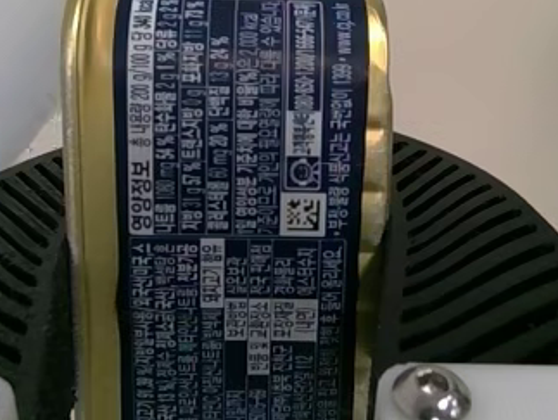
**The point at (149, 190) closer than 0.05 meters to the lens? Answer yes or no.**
no

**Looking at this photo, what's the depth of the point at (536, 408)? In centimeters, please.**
I'd estimate 6.8 centimeters.

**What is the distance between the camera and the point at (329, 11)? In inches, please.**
Somewhere near 3.8 inches.

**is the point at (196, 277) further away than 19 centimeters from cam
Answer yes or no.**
no

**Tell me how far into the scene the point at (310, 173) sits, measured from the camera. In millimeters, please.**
Its depth is about 99 millimeters.

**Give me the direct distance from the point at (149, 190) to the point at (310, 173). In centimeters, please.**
About 2.4 centimeters, straight-line.

